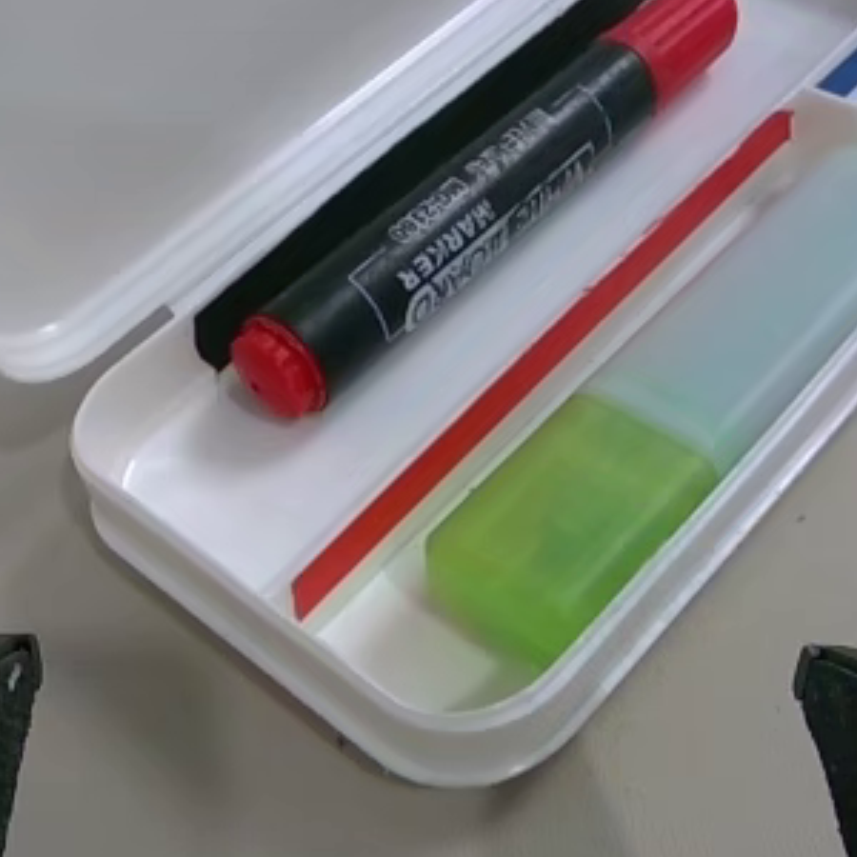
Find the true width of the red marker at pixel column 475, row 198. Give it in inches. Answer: Around 0.7 in across.
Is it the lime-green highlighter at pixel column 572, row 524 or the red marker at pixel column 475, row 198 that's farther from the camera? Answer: Probably the red marker.
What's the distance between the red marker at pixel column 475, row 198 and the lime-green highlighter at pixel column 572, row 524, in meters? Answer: That's roughly 0.063 m.
